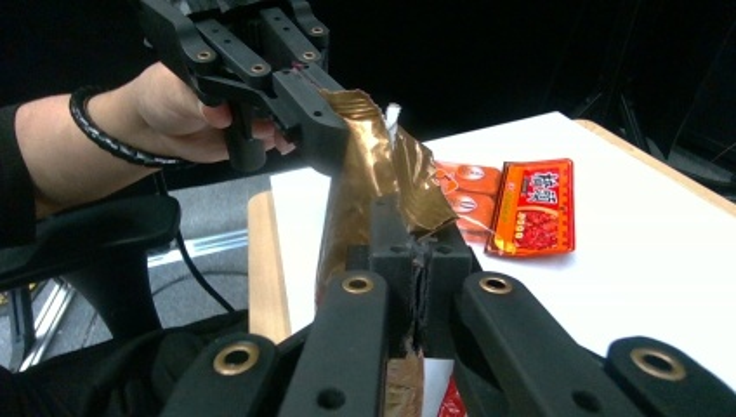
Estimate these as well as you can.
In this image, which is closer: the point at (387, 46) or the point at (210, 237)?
the point at (387, 46)
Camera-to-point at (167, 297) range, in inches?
around 51 in
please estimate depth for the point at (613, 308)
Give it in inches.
around 14 in
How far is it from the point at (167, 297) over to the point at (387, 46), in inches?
around 44 in
